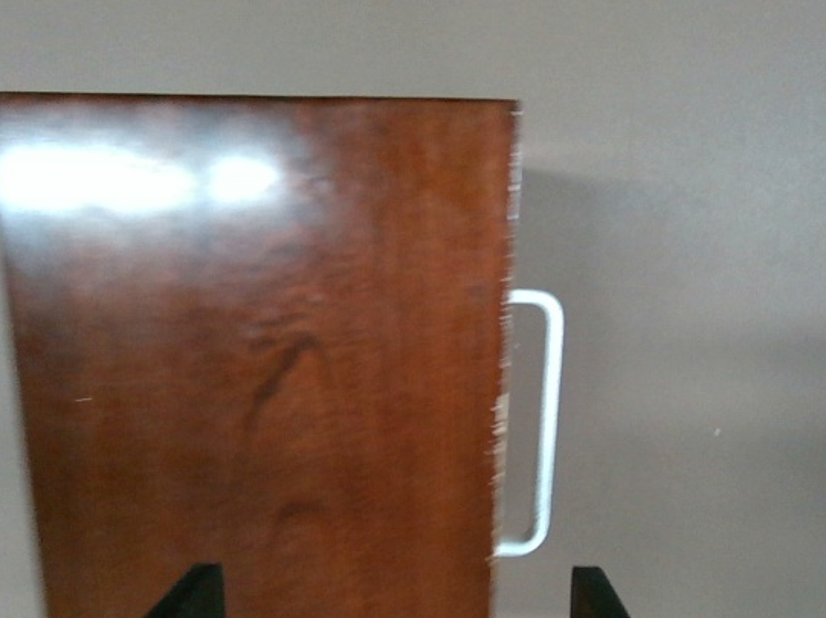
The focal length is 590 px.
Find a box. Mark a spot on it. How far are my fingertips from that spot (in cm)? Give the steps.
Where the fingertips would meet: at (396, 596), depth ≈ 16.4 cm
Box: at (261, 399), depth ≈ 30.2 cm
Ahead = object depth - fingertip depth = 30.2 - 16.4 = 13.8 cm
Right of the fingertips ≈ -7.8 cm
Down from the fingertips ≈ -4.9 cm
Straight-line distance = sqrt(ahead^2 + right^2 + down^2) = sqrt(13.8^2 + (-7.8)^2 + (-4.9)^2) = 16.6 cm
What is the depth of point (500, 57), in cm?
46.2
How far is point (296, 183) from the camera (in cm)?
28.0
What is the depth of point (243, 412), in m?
0.304
